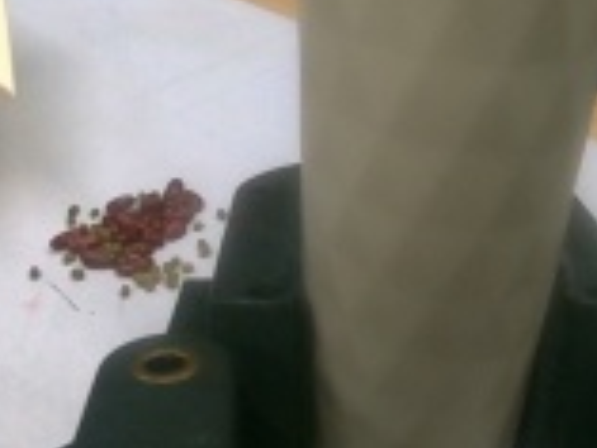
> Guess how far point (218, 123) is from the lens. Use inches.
Point (218, 123) sits about 18.6 inches away.
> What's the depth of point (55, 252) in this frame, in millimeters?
Looks like 376 millimeters.
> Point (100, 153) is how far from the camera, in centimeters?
Approximately 44.2 centimeters.
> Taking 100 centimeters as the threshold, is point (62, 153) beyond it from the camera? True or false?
false
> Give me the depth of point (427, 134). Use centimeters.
It's roughly 6.1 centimeters from the lens.
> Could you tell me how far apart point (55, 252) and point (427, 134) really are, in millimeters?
Close to 337 millimeters.
